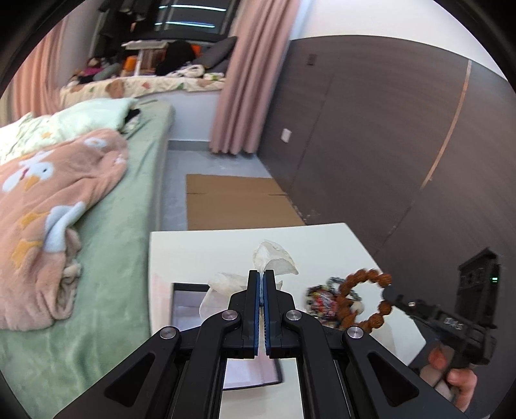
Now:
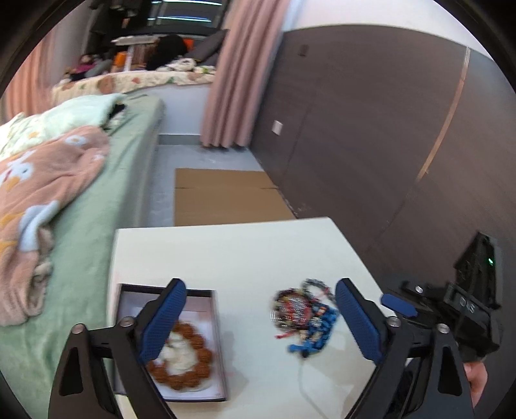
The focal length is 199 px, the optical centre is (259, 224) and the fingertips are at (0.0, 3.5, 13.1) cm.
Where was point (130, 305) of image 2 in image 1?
[177, 304]
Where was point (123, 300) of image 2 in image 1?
[174, 299]
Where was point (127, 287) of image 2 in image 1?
[178, 285]
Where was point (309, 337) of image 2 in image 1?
[337, 326]
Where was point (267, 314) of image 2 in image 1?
[301, 307]
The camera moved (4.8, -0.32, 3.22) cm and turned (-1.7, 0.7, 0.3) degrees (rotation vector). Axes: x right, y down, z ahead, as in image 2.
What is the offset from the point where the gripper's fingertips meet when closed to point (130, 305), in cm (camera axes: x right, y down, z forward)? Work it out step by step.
Same point in image 1: (177, 304)
Lens distortion: too large to triangulate
Depth by eye ≈ 17.8 cm
Right of the camera ≈ -14.8 cm
Down from the camera ≈ 9.3 cm
Offset = (right, down, depth) − fingertips = (-14.8, 9.3, 17.8) − (0.0, 3.5, 13.1) = (-14.8, 5.8, 4.7) cm
Is that point where the fingertips would close? no
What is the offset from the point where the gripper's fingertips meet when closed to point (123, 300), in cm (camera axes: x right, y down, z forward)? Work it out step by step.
Same point in image 1: (174, 299)
Lens distortion: too large to triangulate
Depth by eye ≈ 16.3 cm
Right of the camera ≈ -14.4 cm
Down from the camera ≈ 8.1 cm
Offset = (right, down, depth) − fingertips = (-14.4, 8.1, 16.3) − (0.0, 3.5, 13.1) = (-14.4, 4.6, 3.2) cm
Is that point where the fingertips would close? no
